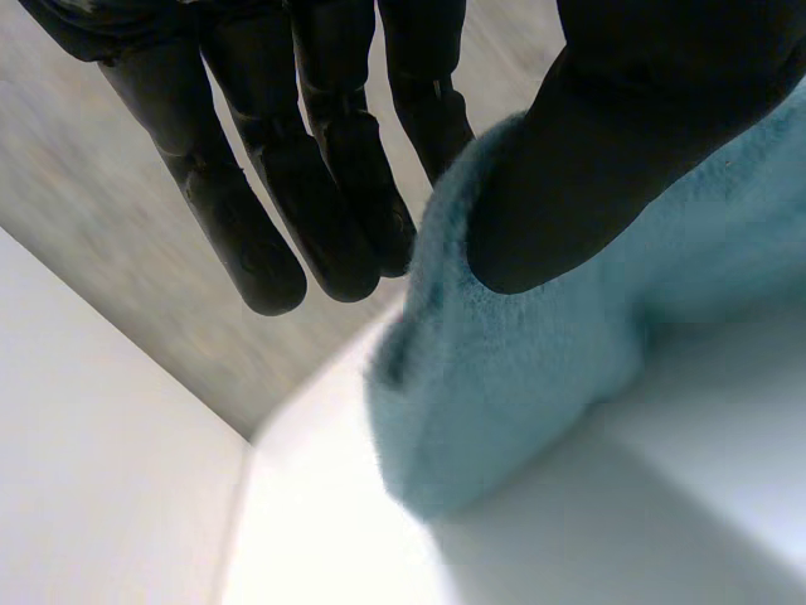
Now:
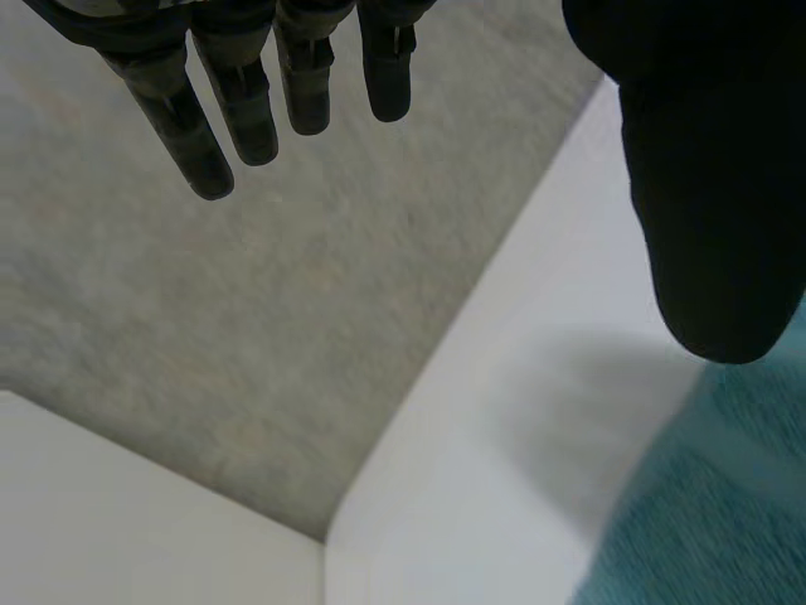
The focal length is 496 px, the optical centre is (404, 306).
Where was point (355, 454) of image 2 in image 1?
[296, 374]
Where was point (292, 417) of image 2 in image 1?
[251, 329]
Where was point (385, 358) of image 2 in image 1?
[343, 301]
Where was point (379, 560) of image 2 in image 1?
[296, 450]
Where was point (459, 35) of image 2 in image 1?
[477, 50]
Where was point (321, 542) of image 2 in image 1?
[249, 442]
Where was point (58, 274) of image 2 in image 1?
[82, 150]
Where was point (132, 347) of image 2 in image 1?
[130, 231]
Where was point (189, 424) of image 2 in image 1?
[161, 310]
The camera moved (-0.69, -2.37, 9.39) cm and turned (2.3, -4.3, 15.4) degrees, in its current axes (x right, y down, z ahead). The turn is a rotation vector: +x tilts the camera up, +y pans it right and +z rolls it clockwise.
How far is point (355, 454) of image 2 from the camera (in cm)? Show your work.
Same point in image 1: (296, 374)
Lens distortion: small
With the camera's turn undone = (296, 374) rotated by (-2.3, 4.3, -15.4) degrees = (358, 414)
Disparity in y = 414 - 454 = -40 px
Pixels from centre = 414 - 306 = 108 px
Depth = (focal length * move down - pixels from centre * move ahead) / disparity = (496 * (-2.37) - 108 * 9.39) / (-40) = (-1175.52 - 1014.12) / (-40) = -2189.64 / (-40) = 54.7 cm
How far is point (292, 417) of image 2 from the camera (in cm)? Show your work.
Same point in image 1: (251, 329)
Lens distortion: small
With the camera's turn undone = (251, 329) rotated by (-2.3, 4.3, -15.4) degrees = (304, 382)
Disparity in y = 382 - 417 = -35 px
Pixels from centre = 382 - 306 = 76 px
Depth = (focal length * move down - pixels from centre * move ahead) / disparity = (496 * (-2.37) - 76 * 9.39) / (-35) = (-1175.52 - 713.64) / (-35) = -1889.16 / (-35) = 54.0 cm
